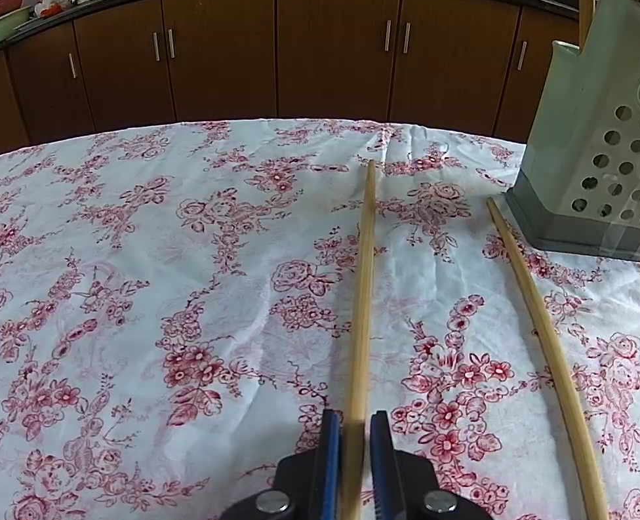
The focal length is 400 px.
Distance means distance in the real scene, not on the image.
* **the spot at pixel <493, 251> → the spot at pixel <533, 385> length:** 8.0 centimeters
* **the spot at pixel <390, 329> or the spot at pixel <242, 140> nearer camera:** the spot at pixel <390, 329>
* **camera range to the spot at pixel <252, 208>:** 21.7 centimeters
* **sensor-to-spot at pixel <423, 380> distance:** 13.7 centimeters
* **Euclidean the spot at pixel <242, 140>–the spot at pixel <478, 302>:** 20.1 centimeters
